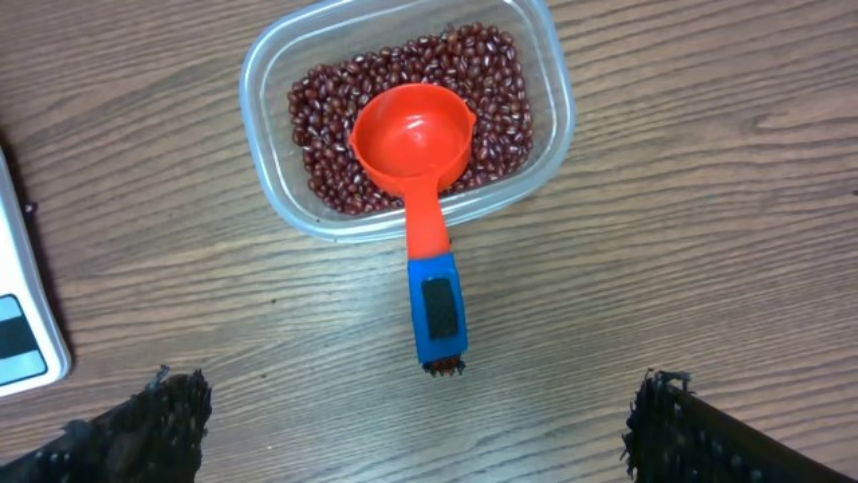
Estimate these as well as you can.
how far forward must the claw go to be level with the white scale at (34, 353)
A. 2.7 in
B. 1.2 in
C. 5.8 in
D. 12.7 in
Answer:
C
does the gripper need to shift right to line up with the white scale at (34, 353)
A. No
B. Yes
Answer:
A
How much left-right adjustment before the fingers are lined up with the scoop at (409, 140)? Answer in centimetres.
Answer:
left by 1.1 cm
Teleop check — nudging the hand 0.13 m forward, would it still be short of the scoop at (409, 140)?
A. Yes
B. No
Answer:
A
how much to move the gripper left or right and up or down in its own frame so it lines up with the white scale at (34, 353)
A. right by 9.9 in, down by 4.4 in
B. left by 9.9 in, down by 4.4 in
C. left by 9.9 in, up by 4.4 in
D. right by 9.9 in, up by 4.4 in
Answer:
B
